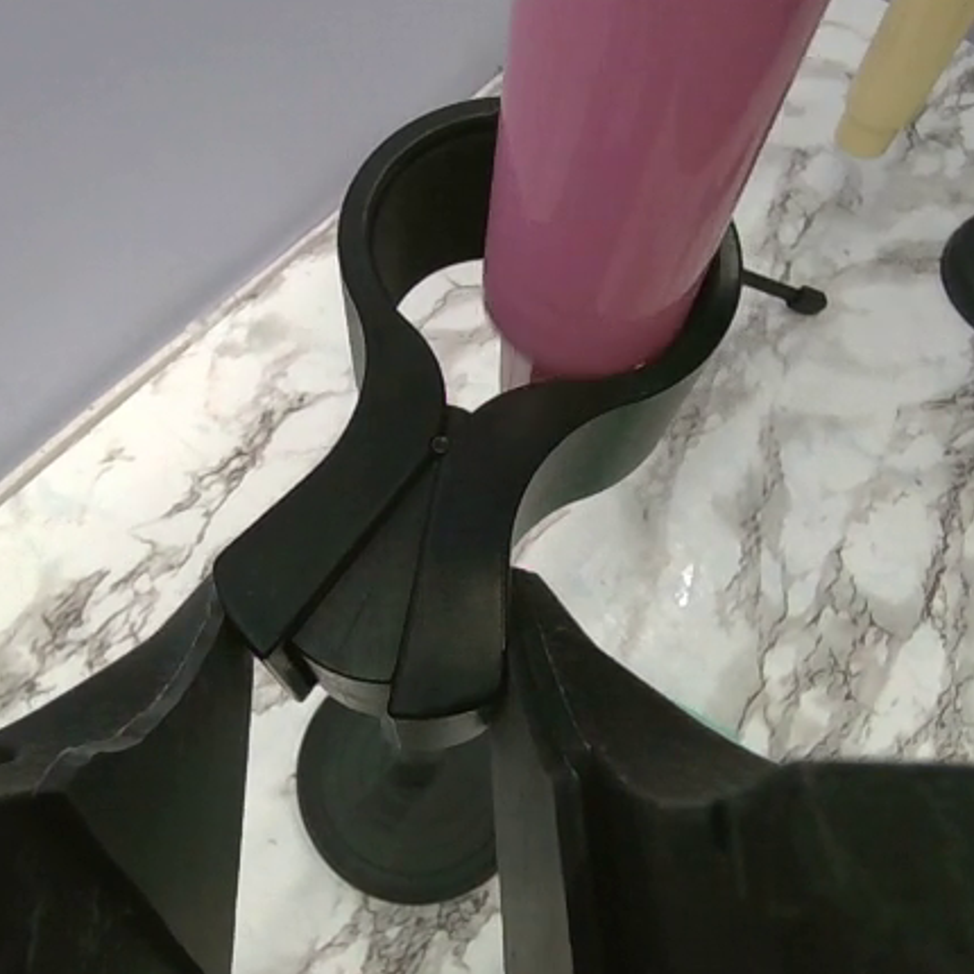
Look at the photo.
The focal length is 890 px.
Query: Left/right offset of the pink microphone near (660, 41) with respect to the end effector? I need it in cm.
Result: It comes to 3.0 centimeters right.
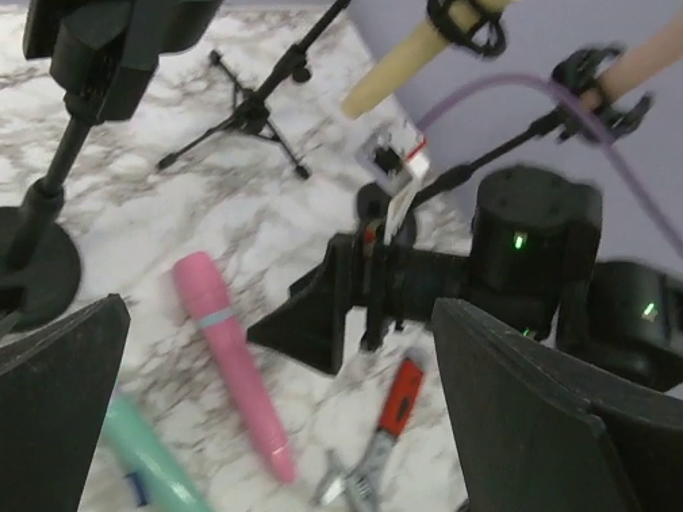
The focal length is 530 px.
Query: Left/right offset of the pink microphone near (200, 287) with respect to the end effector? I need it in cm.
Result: It comes to 9.1 centimeters left.
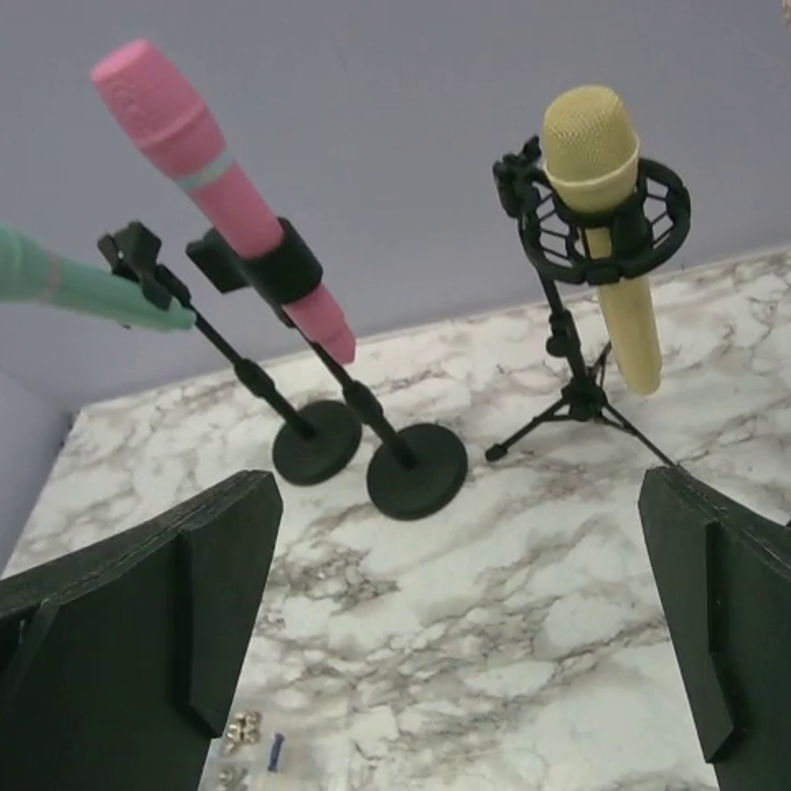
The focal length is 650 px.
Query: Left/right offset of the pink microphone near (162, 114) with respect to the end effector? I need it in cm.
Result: It comes to 15.8 centimeters left.
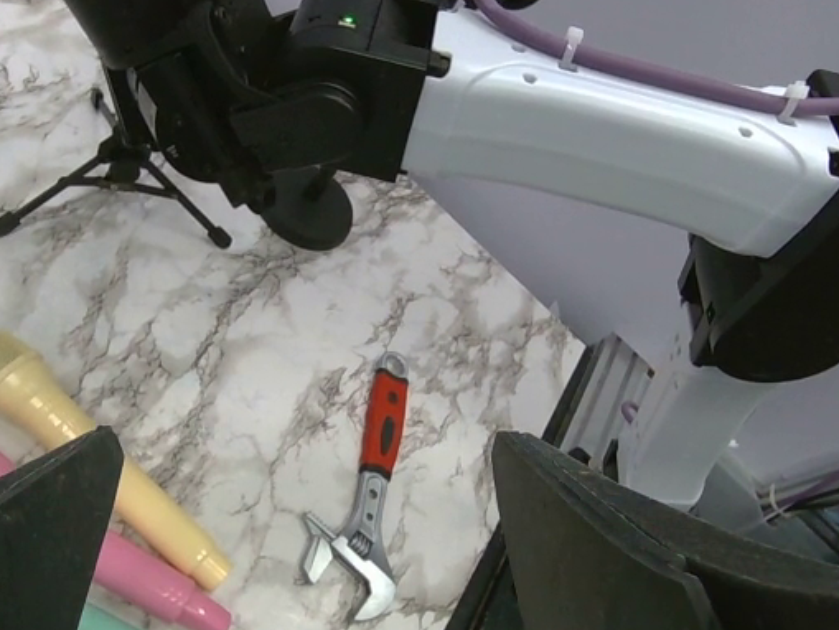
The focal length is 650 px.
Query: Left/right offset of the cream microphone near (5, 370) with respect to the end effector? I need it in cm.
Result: It comes to 21.1 centimeters left.
